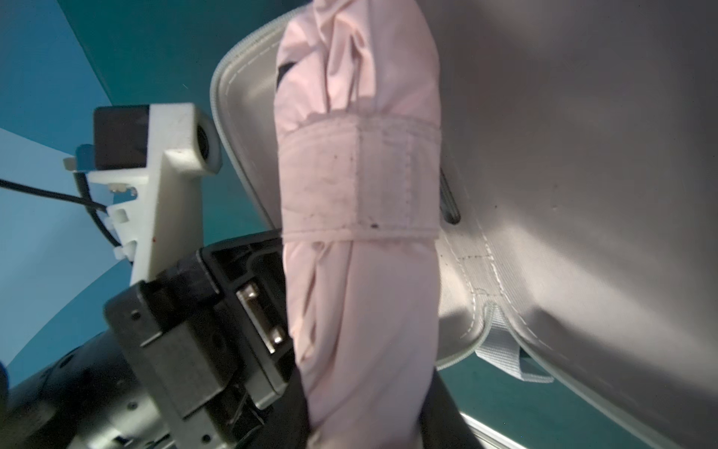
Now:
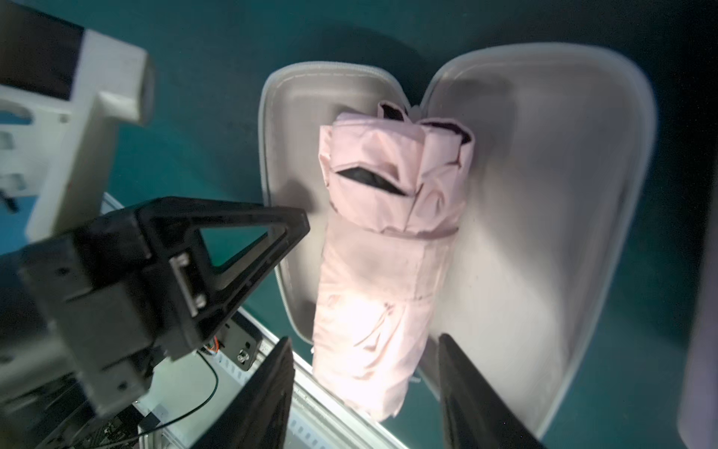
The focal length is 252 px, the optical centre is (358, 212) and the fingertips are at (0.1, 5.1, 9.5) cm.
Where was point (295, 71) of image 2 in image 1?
[234, 68]
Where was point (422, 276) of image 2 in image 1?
[366, 179]
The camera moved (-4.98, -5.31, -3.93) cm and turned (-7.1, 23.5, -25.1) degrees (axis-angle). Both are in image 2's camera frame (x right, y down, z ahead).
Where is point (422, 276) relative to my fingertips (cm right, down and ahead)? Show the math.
Match in image 1: (366, 179)
Lens distortion: small
With the camera's turn undone = (366, 179) rotated by (7.1, -23.5, 25.1) degrees = (283, 127)
Disparity in y = 127 - 276 = -149 px
Pixels from centre = 127 - 212 = -85 px
Depth = (focal length * move down - pixels from centre * move ahead) / disparity = (252 * (-5.31) - (-85) * (-3.93)) / (-149) = (-1338.12 - 334.05) / (-149) = -1672.17 / (-149) = 11.2 cm
Right of the camera ~ 2.8 cm
Down from the camera ~ 2.6 cm
From the fingertips = (right, down, depth) - fingertips = (2.8, 2.6, 11.2) - (0.1, 5.1, 9.5) = (2.7, -2.5, 1.7) cm
If I closed now, would that point be between the fingertips? no
